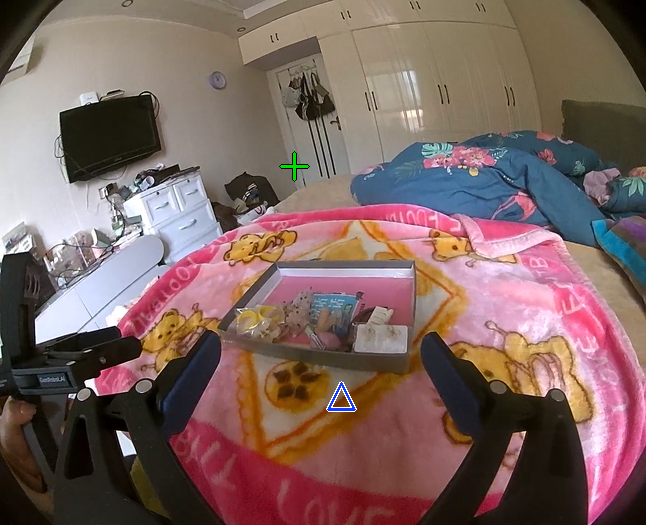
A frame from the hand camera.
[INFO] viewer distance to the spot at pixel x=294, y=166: 3.44 m
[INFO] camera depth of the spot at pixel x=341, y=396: 0.27 m
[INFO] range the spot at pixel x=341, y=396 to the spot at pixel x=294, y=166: 3.58 m
